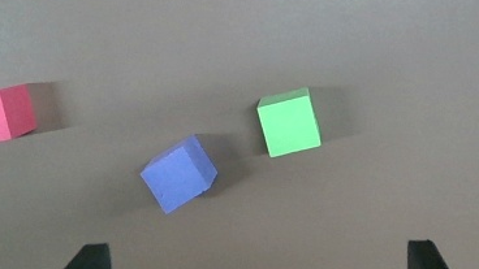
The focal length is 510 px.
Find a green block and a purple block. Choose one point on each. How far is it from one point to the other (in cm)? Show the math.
Green block: pixel (287, 115), depth ≈ 56.9 cm
Purple block: pixel (180, 174), depth ≈ 58.0 cm
Offset across the image ≈ 14.2 cm
Depth offset = 58.0 − 56.9 = 1.1 cm
Straight-line distance = √(offset across the image² + depth offset²) = √(14.2² + 1.1²) = 14.2 cm
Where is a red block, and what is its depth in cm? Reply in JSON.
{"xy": [0, 115], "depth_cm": 57.5}
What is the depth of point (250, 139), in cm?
63.3
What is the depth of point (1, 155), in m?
0.643
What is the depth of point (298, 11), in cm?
61.3
